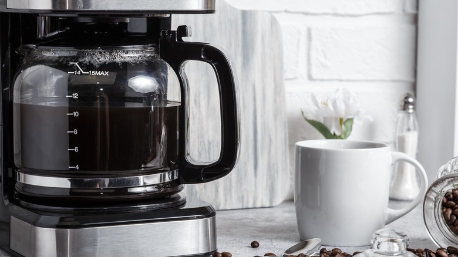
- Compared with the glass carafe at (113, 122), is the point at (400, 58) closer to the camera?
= No
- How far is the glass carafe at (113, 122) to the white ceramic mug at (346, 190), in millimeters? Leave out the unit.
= 214
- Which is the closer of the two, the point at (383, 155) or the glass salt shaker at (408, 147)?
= point at (383, 155)
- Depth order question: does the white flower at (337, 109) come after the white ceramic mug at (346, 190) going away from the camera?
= Yes
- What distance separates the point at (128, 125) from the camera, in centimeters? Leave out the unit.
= 79.3
